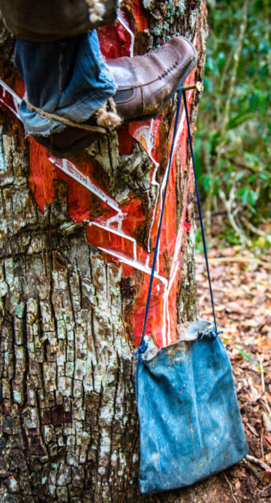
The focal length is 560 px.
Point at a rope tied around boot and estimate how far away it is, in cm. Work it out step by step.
Position in the image: (100, 116)
Edge pixels: (28, 108), (121, 121)
Apparent span = √((121 - 28)² + (121 - 108)²) = 94 px
Physical span ≈ 13.2 cm
Distance from the camera = focal length × physical span / apparent span = 560 × 13.2 / 94 = 78.6 cm
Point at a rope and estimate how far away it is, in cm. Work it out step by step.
Position in the image: (143, 343)
Edge pixels: (140, 353), (183, 87)
Apparent span = √((183 - 140)² + (353 - 87)²) = 269 px
Physical span ≈ 46.6 cm
Distance from the camera = focal length × physical span / apparent span = 560 × 46.6 / 269 = 97.0 cm
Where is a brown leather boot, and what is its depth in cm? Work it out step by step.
Position in the image: (133, 92)
Edge pixels: (51, 153), (193, 45)
Apparent span = √((193 - 51)² + (153 - 45)²) = 178 px
Physical span ≈ 26.3 cm
Distance from the camera = focal length × physical span / apparent span = 560 × 26.3 / 178 = 82.7 cm
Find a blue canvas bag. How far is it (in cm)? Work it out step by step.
Position in the image: (187, 397)
Edge pixels: (181, 89), (187, 484)
Apparent span = √((187 - 181)² + (484 - 89)²) = 395 px
Physical span ≈ 71.0 cm
Distance from the camera = focal length × physical span / apparent span = 560 × 71.0 / 395 = 100.7 cm
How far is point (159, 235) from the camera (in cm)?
100.0
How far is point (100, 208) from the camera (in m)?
0.931
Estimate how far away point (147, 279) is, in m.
1.004
